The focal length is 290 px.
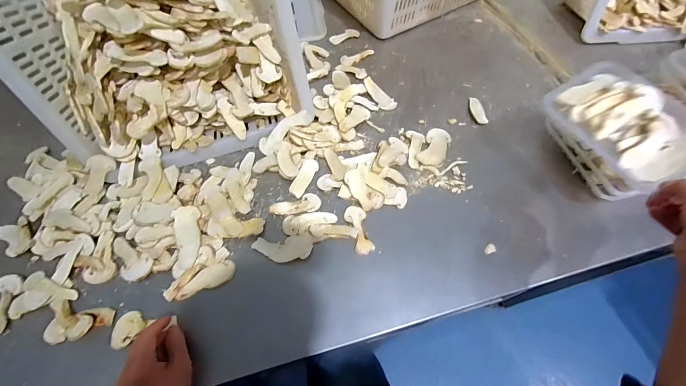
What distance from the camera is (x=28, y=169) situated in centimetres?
52.8

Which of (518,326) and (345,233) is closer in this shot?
(345,233)

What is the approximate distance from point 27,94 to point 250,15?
0.334 m

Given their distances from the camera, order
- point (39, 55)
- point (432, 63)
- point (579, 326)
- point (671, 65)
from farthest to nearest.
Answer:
point (579, 326)
point (432, 63)
point (671, 65)
point (39, 55)

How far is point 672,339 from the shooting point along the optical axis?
287 mm

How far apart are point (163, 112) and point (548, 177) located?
2.130ft

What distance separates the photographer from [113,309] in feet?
1.368

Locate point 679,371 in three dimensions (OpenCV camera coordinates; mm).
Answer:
(312, 165, 273)

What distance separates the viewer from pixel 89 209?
0.493m

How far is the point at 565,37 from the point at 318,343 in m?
0.838

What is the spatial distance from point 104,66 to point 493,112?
684mm

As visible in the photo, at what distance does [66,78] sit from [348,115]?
1.486 ft

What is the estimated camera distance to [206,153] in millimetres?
540

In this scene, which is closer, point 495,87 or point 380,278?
point 380,278

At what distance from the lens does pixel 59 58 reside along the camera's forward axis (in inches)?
18.00

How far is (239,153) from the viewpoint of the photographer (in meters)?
0.554

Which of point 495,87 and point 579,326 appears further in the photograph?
point 579,326

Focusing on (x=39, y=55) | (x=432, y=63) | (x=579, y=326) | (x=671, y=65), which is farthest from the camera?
(x=579, y=326)

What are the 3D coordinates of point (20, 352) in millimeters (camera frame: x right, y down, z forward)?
(-422, 209, 386)

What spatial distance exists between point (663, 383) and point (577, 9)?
2.556 ft

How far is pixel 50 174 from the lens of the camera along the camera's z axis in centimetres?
51.5

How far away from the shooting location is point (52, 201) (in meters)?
0.489

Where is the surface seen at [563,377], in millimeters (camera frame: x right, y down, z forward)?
(674, 565, 901)
